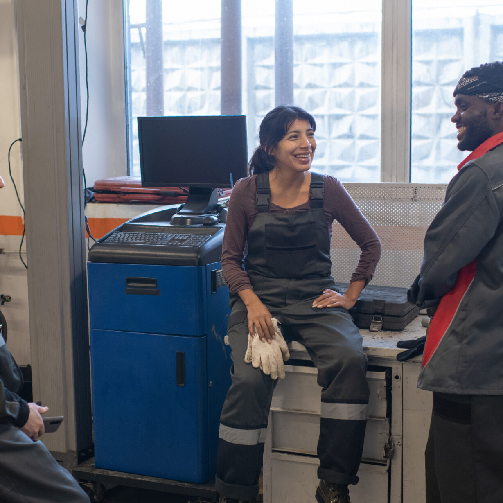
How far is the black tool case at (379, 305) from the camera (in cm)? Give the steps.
Endpoints: (349, 310), (417, 314)
True span ≈ 25.9 cm
Span in the image = sqrt((417 - 349)^2 + (314 - 310)^2) = 68 px
Focal length ≈ 830 px
Distance from the camera = focal length * true span / span in the image = 830 * 25.9 / 68 = 316.1 cm
